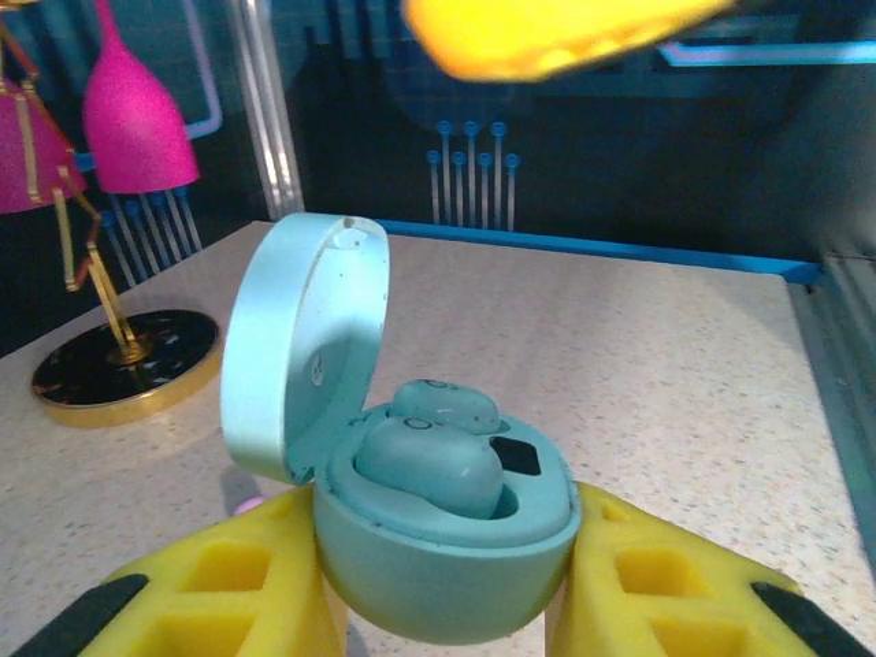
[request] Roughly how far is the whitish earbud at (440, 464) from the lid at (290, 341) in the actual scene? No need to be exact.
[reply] Close to 3 cm.
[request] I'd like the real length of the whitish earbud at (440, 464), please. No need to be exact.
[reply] That's around 2 cm.
